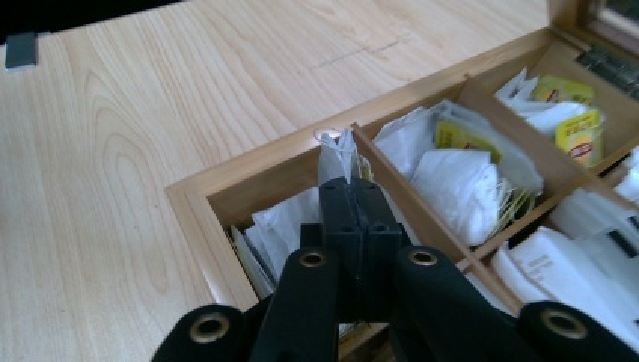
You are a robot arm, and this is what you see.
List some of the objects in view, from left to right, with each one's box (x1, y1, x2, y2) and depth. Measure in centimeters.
1. wooden compartment box: [167, 30, 639, 312]; 11.8 cm
2. yellow tea tag: [354, 154, 374, 181]; 14.0 cm
3. yellow tea tag: [434, 121, 502, 163]; 15.8 cm
4. yellow tea tag: [532, 75, 594, 104]; 19.2 cm
5. yellow tea tag: [555, 109, 603, 167]; 16.8 cm

